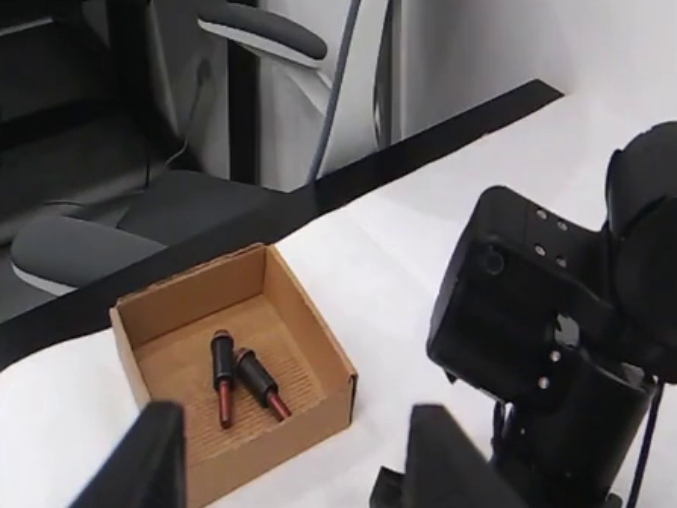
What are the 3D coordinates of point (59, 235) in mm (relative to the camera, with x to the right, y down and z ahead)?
(-284, -18, 746)

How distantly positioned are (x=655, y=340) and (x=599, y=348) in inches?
0.76

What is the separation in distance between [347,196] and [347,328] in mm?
161

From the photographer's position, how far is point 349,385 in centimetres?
45.4

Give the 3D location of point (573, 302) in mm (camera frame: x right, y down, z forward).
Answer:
(88, 18, 291)

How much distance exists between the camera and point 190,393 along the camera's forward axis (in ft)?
1.603

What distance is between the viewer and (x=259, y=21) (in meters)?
0.934

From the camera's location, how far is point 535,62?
2.534 ft

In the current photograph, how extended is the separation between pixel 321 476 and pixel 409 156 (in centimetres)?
34.6

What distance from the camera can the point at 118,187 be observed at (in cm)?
181.1

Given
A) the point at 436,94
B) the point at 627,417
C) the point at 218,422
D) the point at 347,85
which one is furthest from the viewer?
the point at 436,94

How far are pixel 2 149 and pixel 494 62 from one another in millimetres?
1463

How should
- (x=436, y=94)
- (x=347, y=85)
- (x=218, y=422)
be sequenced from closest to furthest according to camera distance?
(x=218, y=422) < (x=347, y=85) < (x=436, y=94)

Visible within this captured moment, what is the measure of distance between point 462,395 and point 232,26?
0.615 m

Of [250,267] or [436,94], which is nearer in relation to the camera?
[250,267]

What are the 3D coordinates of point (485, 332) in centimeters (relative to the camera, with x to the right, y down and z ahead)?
(5.8, 3.1, 30.3)

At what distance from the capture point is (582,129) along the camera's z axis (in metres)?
0.733

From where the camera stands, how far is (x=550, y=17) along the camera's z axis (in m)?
0.740

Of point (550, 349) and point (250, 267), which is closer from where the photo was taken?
point (550, 349)

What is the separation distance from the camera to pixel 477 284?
29.8 cm

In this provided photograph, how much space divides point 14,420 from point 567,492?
0.337 m

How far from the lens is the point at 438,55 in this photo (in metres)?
0.896

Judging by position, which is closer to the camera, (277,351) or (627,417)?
(627,417)
